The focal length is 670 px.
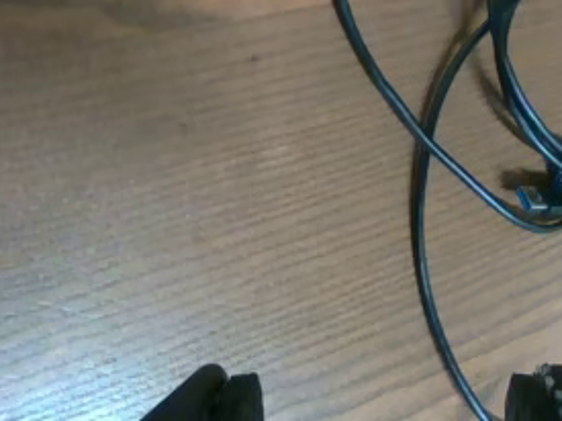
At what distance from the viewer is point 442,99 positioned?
285 millimetres

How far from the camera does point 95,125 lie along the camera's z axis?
237mm

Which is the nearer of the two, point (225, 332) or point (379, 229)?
point (225, 332)

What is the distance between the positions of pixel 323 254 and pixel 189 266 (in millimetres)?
54

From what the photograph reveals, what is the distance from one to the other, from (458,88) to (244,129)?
106 mm

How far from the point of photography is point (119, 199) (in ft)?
0.79

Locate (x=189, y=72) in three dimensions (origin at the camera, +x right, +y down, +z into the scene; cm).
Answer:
(-3.3, -5.1, 24.9)

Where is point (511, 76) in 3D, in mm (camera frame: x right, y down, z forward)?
(103, -60, 282)

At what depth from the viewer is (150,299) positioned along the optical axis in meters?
0.24

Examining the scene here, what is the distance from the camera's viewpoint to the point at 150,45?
0.800 ft

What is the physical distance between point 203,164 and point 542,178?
169 mm

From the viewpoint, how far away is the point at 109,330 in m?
0.24

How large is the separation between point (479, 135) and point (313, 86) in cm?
8.6

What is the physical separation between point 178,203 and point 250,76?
5.5cm

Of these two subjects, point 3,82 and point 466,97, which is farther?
point 466,97

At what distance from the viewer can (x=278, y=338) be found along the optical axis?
0.26m

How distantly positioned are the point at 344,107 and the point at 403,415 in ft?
0.43

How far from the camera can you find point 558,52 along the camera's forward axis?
1.049 feet

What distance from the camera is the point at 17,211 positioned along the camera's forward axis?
0.23m

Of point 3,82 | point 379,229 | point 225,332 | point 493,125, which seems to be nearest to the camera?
point 3,82

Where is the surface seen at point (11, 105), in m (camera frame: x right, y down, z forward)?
(-0.086, -0.034, 0.228)

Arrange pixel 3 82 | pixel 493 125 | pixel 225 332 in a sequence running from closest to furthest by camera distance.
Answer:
pixel 3 82 < pixel 225 332 < pixel 493 125

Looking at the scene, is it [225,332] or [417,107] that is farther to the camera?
[417,107]
